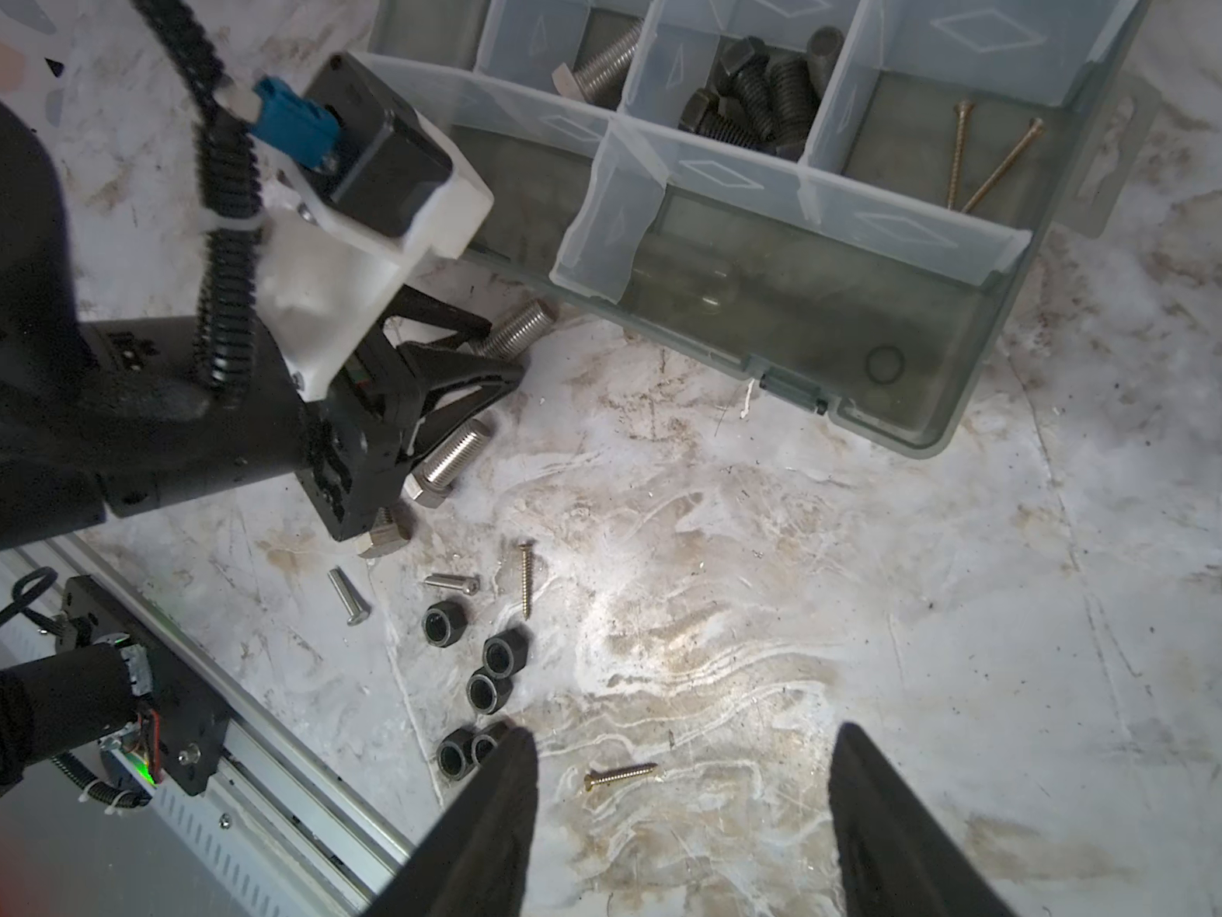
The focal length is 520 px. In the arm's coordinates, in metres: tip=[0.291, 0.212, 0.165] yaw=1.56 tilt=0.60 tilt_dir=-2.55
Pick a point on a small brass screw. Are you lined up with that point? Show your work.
Small brass screw: pixel (620, 775)
Spot straight below the gripper: (800, 583)
Offset right in the image ≈ -0.090 m
Offset up in the image ≈ -0.096 m
Image right, in the arm's axes = (cos(yaw), sin(yaw)) = (cos(1.56), sin(1.56)) = (0.011, 1.000)
Image up, in the arm's axes = (-sin(yaw), cos(yaw)) = (-1.000, 0.011)
Move = offset right * image right + offset up * image up = -0.090 * (0.011, 1.000) + (-0.096) * (-1.000, 0.011) = (0.095, -0.091) m
Target = tip + move = (0.291, 0.212) + (0.095, -0.091) = (0.386, 0.121) m
Distance to move = sqrt(0.095^2 + (-0.091)^2) = 0.132 m
Lined up (within 0.02 m)? 0.132 >= 0.02, so no
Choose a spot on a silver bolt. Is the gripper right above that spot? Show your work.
Silver bolt: pixel (607, 61)
Spot straight below the gripper: (800, 583)
Offset right in the image ≈ -0.080 m
Offset up in the image ≈ 0.221 m
Image right, in the arm's axes = (cos(yaw), sin(yaw)) = (cos(1.56), sin(1.56)) = (0.011, 1.000)
Image up, in the arm's axes = (-sin(yaw), cos(yaw)) = (-1.000, 0.011)
Move = offset right * image right + offset up * image up = -0.080 * (0.011, 1.000) + 0.221 * (-1.000, 0.011) = (-0.222, -0.078) m
Target = tip + move = (0.291, 0.212) + (-0.222, -0.078) = (0.069, 0.134) m
Distance to move = sqrt((-0.222)^2 + (-0.078)^2) = 0.235 m
Lined up (within 0.02 m)? 0.235 >= 0.02, so no
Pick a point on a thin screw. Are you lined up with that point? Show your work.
Thin screw: pixel (526, 578)
Spot straight below the gripper: (800, 583)
Offset right in the image ≈ -0.144 m
Offset up in the image ≈ -0.007 m
Image right, in the arm's axes = (cos(yaw), sin(yaw)) = (cos(1.56), sin(1.56)) = (0.011, 1.000)
Image up, in the arm's axes = (-sin(yaw), cos(yaw)) = (-1.000, 0.011)
Move = offset right * image right + offset up * image up = -0.144 * (0.011, 1.000) + (-0.007) * (-1.000, 0.011) = (0.005, -0.144) m
Target = tip + move = (0.291, 0.212) + (0.005, -0.144) = (0.296, 0.068) m
Distance to move = sqrt(0.005^2 + (-0.144)^2) = 0.144 m
Lined up (within 0.02 m)? 0.144 >= 0.02, so no
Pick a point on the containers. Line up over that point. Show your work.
Containers: pixel (837, 203)
Spot straight below the gripper: (800, 583)
Offset right in the image ≈ 0.022 m
Offset up in the image ≈ 0.134 m
Image right, in the arm's axes = (cos(yaw), sin(yaw)) = (cos(1.56), sin(1.56)) = (0.011, 1.000)
Image up, in the arm's axes = (-sin(yaw), cos(yaw)) = (-1.000, 0.011)
Move = offset right * image right + offset up * image up = 0.022 * (0.011, 1.000) + 0.134 * (-1.000, 0.011) = (-0.134, 0.023) m
Target = tip + move = (0.291, 0.212) + (-0.134, 0.023) = (0.157, 0.235) m
Distance to move = sqrt((-0.134)^2 + 0.023^2) = 0.136 m
Lined up already (within 0.02 m)? 0.136 >= 0.02, so no
